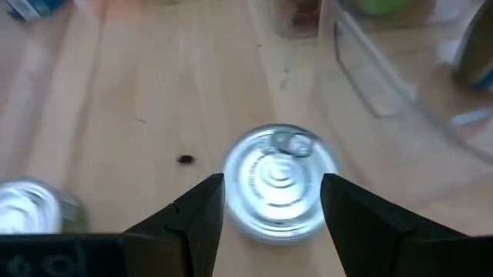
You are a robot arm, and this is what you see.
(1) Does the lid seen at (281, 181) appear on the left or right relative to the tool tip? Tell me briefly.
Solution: Measured against the claw, the lid seen at (281, 181) lies right.
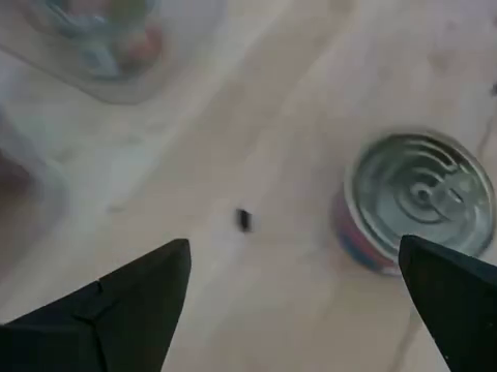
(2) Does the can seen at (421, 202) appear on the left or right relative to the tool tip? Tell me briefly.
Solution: Measured against the claw, the can seen at (421, 202) lies right.
